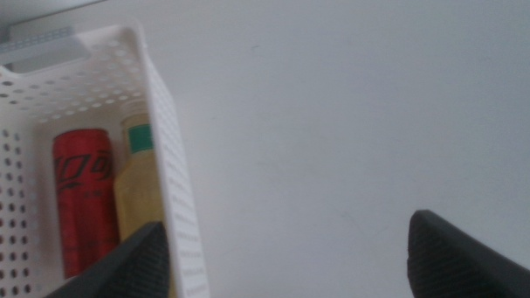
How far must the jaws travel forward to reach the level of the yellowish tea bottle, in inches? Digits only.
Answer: 8.9
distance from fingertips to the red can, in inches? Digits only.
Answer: 12.0
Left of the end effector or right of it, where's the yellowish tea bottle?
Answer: left
